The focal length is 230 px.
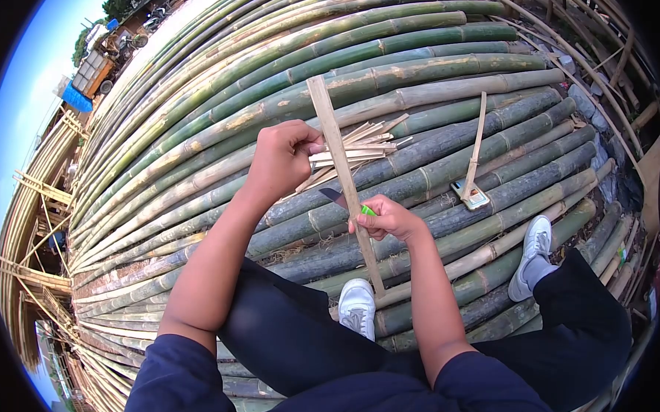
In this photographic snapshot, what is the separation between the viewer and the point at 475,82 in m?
0.65

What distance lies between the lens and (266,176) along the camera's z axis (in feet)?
0.88

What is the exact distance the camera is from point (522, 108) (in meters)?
0.57

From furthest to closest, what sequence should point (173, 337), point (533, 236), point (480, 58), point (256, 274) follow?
1. point (480, 58)
2. point (533, 236)
3. point (256, 274)
4. point (173, 337)

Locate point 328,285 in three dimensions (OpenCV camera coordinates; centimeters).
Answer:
(-0.4, 24.0, 66.0)

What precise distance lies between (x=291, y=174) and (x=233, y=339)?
303 mm

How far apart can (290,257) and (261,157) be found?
57.1cm

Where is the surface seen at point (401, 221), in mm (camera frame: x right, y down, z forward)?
(119, 26, 364)

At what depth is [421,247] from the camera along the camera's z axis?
0.37 m

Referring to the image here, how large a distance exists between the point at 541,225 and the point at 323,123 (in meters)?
0.71

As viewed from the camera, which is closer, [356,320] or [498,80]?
[356,320]

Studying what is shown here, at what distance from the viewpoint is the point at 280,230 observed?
2.263 feet

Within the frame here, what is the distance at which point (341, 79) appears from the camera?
2.450 feet

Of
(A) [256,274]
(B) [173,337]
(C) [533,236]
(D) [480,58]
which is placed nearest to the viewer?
(B) [173,337]

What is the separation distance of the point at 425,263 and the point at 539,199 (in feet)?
1.76

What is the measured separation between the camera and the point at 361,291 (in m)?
0.59

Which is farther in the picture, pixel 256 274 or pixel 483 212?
pixel 483 212

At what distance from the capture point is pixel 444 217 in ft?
1.93

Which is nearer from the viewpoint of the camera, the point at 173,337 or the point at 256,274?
the point at 173,337

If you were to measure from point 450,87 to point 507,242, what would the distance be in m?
0.59

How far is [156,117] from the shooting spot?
46.39 inches

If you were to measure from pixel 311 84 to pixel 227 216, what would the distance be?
0.20m

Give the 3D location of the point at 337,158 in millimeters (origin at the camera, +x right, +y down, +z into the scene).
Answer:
(11, -68, 319)
